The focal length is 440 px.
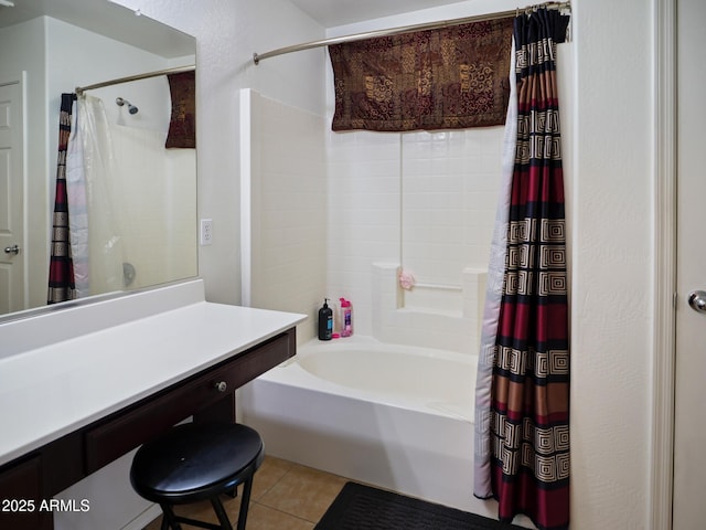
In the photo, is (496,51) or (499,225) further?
(496,51)

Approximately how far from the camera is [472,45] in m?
2.40

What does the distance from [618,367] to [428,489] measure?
35.4 inches

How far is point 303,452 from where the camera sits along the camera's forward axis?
2.10 metres

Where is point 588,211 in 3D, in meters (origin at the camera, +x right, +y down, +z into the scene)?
(0.79, -0.18, 1.49)

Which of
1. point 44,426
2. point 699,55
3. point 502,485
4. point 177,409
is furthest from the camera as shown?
point 502,485

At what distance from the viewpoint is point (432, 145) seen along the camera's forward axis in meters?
2.61

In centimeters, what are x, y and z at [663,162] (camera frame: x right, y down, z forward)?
(97, -32, 139)

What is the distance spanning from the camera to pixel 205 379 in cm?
120

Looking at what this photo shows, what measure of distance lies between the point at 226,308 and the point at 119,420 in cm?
87

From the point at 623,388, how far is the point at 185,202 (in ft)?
5.84

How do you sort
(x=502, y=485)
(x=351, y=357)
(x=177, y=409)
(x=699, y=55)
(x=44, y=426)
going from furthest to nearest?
1. (x=351, y=357)
2. (x=502, y=485)
3. (x=699, y=55)
4. (x=177, y=409)
5. (x=44, y=426)

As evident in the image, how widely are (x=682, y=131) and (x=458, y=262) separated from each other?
1.34 metres

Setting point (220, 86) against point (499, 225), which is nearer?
point (499, 225)

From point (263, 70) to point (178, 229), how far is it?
988 millimetres

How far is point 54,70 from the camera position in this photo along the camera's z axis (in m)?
1.35

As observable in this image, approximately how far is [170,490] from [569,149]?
1570 mm

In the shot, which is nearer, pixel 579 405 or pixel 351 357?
pixel 579 405

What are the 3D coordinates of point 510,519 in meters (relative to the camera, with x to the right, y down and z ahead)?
(0.57, 0.93, 1.62)

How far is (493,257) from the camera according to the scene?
1.64 meters

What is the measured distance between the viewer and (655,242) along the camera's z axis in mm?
1414

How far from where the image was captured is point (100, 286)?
154 centimetres

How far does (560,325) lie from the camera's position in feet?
5.08
